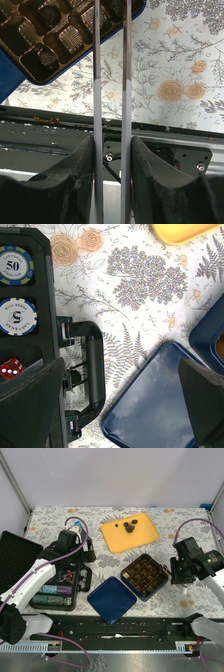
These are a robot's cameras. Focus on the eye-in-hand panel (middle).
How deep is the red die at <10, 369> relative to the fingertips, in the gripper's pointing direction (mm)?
The red die at <10, 369>: 29 millimetres.
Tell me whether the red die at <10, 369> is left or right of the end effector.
From what I can see, left.
